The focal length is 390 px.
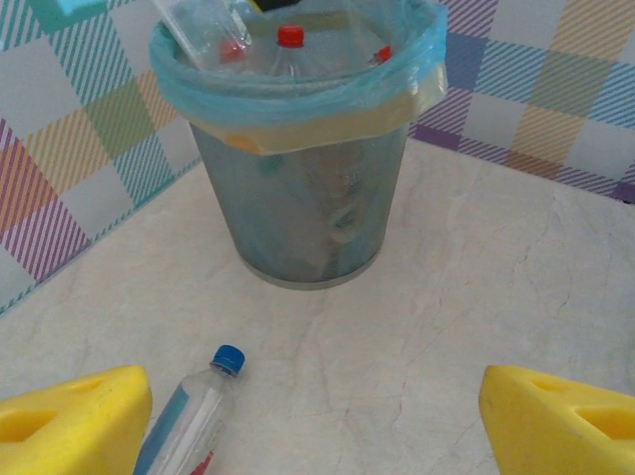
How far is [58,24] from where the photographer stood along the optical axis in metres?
0.445

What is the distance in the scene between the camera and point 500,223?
0.568m

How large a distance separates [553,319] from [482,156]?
37.9cm

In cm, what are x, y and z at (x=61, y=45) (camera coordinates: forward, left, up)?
(45.6, 30.2, 22.7)

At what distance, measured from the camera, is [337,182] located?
37.3 cm

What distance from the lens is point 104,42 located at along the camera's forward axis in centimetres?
49.8

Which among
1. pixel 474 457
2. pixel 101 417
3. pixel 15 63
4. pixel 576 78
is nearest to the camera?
pixel 101 417

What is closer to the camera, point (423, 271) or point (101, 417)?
point (101, 417)

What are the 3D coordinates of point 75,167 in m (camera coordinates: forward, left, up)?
(0.525, 0.328, 0.095)

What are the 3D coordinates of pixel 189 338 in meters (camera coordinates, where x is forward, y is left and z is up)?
(0.458, 0.150, -0.119)

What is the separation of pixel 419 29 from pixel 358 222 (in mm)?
196

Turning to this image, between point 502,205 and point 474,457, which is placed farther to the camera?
point 502,205

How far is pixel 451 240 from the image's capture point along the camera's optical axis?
0.549 meters

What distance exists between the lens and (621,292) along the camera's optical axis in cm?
48.4

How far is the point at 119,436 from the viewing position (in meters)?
0.079

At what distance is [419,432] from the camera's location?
382mm

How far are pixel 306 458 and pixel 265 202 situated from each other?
248mm

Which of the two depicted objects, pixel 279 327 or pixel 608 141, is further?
pixel 608 141

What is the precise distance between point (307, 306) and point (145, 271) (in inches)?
9.00

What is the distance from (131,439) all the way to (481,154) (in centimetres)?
77.2

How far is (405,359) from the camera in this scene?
17.05 inches

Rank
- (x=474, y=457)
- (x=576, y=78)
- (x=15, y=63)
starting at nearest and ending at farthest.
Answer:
1. (x=474, y=457)
2. (x=15, y=63)
3. (x=576, y=78)

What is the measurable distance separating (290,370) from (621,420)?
38.4 cm
